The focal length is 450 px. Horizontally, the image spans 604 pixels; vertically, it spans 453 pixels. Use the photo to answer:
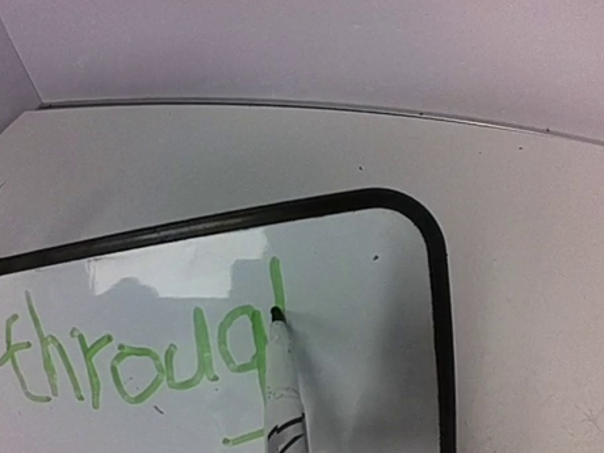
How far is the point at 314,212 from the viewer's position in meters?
0.129

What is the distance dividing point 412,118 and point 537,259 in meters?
0.221

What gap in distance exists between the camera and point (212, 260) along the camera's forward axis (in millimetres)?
132

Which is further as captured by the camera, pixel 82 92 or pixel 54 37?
pixel 82 92

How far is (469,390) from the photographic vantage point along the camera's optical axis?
0.270m

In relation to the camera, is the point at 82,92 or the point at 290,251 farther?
the point at 82,92

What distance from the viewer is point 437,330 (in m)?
0.132

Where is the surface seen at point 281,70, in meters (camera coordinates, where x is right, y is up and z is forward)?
(-0.025, 0.201, 0.560)

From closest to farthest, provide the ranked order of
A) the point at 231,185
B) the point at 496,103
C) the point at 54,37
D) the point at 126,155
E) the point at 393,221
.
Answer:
the point at 393,221
the point at 231,185
the point at 496,103
the point at 126,155
the point at 54,37

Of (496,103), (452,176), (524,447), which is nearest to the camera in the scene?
(524,447)

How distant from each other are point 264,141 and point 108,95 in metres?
0.365

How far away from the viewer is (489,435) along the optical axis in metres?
0.247

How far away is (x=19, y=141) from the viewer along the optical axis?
646 millimetres

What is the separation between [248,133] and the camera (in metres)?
0.513

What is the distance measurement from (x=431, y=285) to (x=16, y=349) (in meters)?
0.146

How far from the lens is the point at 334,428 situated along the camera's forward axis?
0.455ft

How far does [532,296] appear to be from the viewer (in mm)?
311

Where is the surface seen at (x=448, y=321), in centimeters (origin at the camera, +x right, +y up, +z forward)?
(4.5, -2.9, 13.2)

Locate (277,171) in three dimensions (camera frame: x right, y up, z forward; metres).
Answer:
(-0.024, 0.056, 0.455)

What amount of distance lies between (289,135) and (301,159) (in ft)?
0.158

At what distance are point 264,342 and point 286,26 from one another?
46.5 cm

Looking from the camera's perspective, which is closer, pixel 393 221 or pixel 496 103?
pixel 393 221

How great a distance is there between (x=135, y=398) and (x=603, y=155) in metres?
0.484
